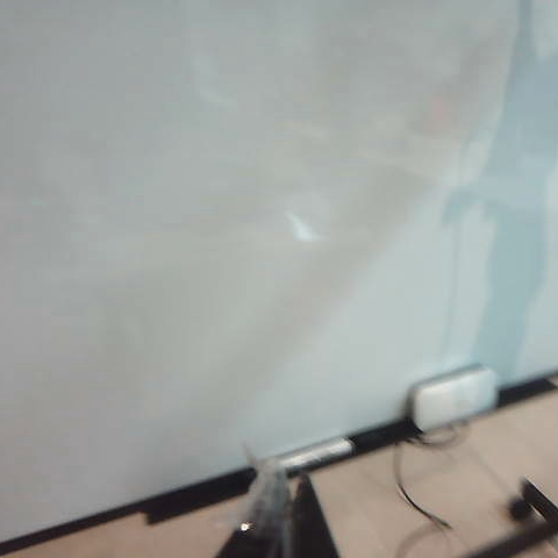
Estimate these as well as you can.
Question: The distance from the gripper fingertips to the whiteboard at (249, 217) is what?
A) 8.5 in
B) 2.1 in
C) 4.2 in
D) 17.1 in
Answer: D) 17.1 in

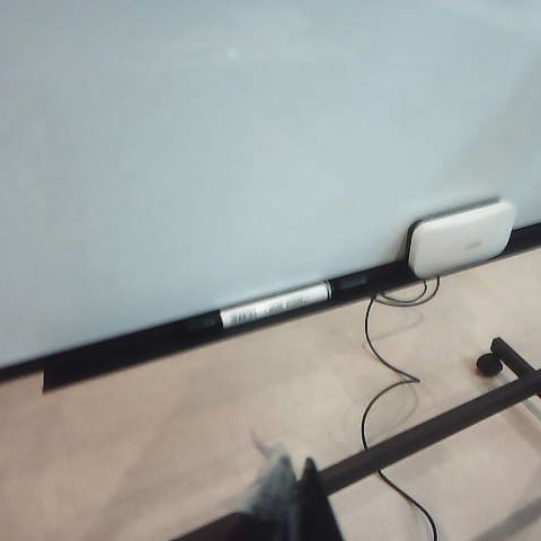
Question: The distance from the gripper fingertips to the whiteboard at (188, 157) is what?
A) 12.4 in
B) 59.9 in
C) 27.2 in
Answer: A) 12.4 in

